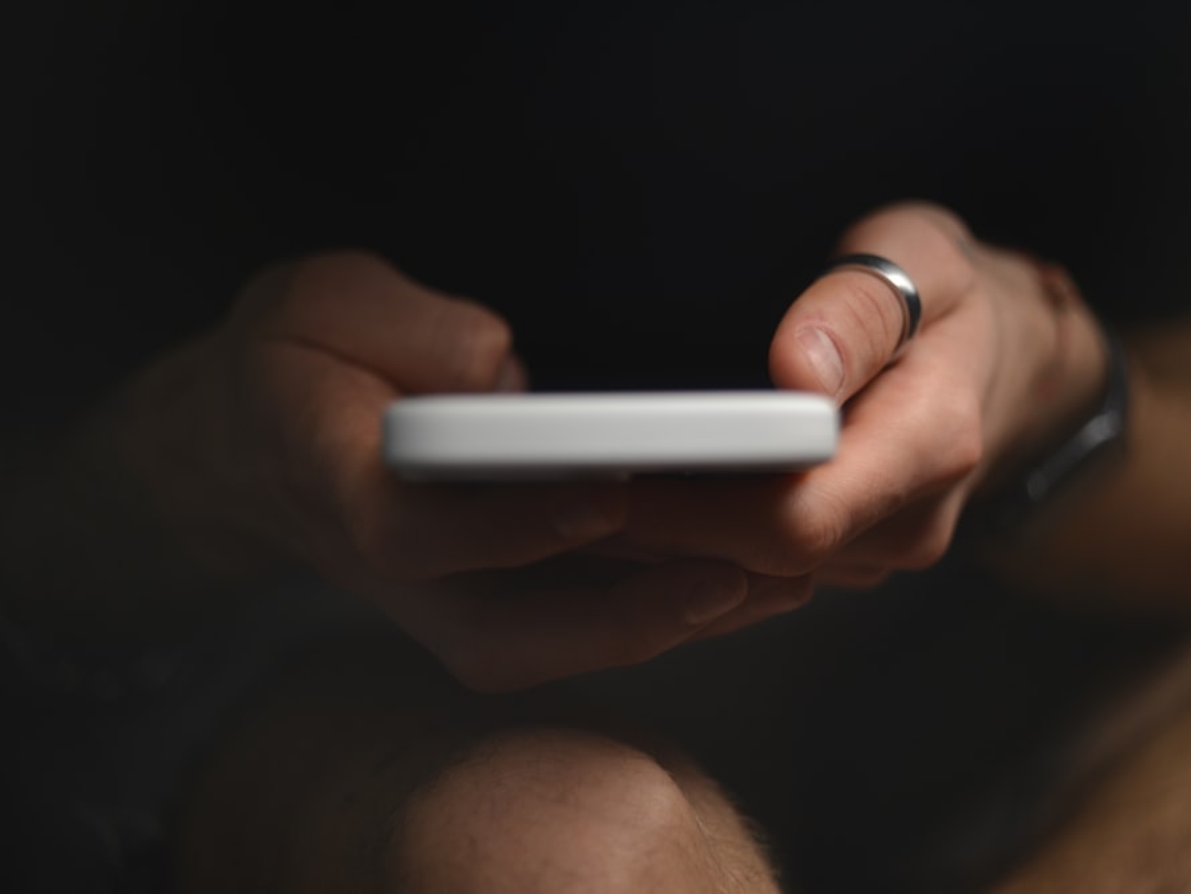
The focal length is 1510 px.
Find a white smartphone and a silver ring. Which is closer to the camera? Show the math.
White smartphone: pixel (608, 435), depth ≈ 20.5 cm
Silver ring: pixel (891, 283), depth ≈ 28.4 cm
Compare the depths: 20.5 < 28.4
Answer: white smartphone
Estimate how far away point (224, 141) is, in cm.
37.4
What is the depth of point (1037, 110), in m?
0.421
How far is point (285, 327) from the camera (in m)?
0.304
